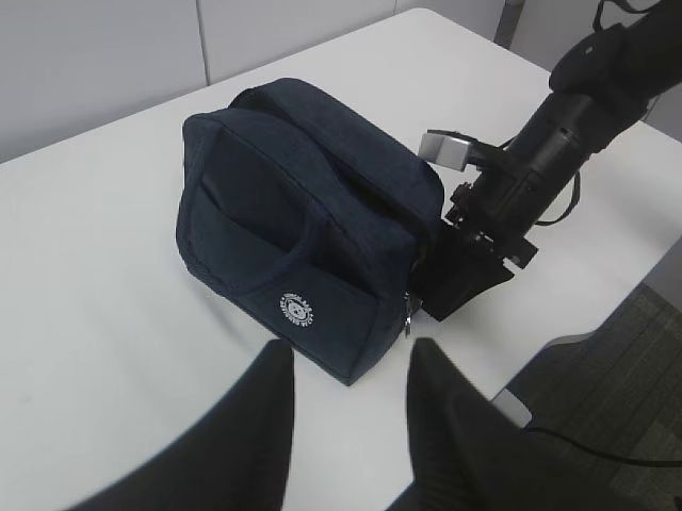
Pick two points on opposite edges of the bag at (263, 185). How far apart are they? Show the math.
Physical span ≈ 21.6 cm
Endpoints: (183, 129), (406, 287)
Span in the image = √((406 - 183)² + (287 - 129)²) = 273 px
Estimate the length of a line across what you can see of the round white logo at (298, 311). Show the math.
Physical span ≈ 3.3 cm
Endpoints: (283, 296), (311, 324)
Span in the image = √((311 - 283)² + (324 - 296)²) = 40 px
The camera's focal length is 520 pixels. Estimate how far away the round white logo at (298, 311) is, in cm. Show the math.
Depth = focal length × physical span / span in the image = 520 × 3.3 / 40 = 42.9 cm
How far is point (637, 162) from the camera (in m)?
0.748
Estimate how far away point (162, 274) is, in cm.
54.4
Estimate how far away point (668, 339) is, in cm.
147.2
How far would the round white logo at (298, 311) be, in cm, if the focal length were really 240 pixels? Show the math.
Depth = focal length × physical span / span in the image = 240 × 3.3 / 40 = 19.8 cm
